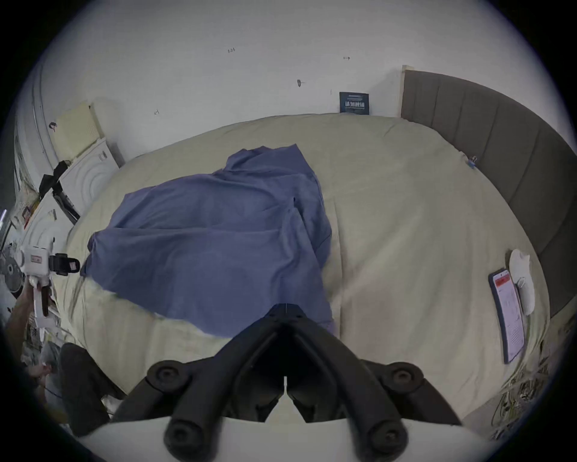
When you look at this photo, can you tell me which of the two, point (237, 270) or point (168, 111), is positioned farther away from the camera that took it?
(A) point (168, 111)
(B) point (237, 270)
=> A
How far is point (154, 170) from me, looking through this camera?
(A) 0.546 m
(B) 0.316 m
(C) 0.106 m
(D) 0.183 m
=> A
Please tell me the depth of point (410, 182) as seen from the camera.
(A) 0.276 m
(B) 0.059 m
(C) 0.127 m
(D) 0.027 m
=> A
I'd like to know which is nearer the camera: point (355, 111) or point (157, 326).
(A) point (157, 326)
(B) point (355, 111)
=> A
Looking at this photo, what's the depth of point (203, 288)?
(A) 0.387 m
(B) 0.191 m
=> B
